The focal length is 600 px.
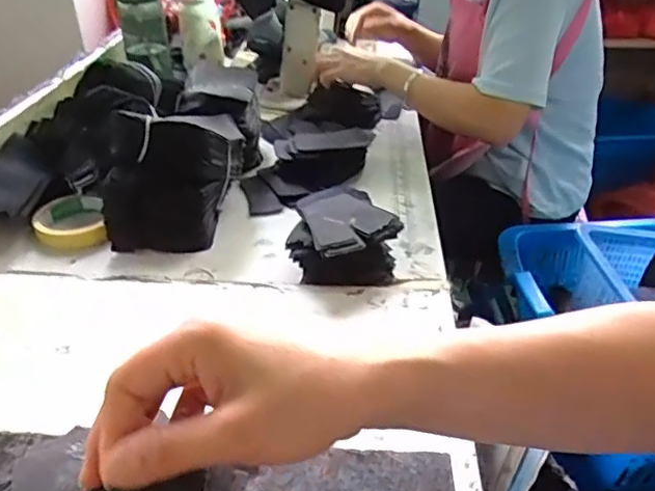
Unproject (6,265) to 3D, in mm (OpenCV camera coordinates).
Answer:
(-343, 21, 654)

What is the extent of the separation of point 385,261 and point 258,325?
0.147m

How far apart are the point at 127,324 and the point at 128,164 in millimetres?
204

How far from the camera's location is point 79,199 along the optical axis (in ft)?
2.435

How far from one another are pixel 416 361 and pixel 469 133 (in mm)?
673

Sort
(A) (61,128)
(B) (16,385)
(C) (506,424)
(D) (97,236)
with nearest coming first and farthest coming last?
(C) (506,424)
(B) (16,385)
(D) (97,236)
(A) (61,128)

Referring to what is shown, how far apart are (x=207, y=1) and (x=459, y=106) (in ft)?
1.767

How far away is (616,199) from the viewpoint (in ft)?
5.937

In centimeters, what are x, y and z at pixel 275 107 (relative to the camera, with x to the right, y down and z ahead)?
(-8.4, -22.5, 98.1)

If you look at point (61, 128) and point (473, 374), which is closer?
point (473, 374)

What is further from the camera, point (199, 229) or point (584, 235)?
point (584, 235)

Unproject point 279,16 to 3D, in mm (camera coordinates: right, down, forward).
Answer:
(-81, -389, 1021)

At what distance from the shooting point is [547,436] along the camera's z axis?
1.029 ft

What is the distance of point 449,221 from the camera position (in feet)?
3.708

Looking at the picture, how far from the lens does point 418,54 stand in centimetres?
112.8

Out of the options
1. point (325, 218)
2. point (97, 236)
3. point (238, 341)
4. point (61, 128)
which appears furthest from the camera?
point (61, 128)

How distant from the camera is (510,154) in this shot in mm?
970

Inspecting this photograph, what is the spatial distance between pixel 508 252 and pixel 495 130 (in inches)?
7.18

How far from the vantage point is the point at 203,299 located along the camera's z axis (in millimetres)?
597

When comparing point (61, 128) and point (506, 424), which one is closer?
point (506, 424)

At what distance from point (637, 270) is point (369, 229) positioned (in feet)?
1.564

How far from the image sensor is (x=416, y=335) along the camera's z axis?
1.828 feet

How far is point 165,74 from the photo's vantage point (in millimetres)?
1060
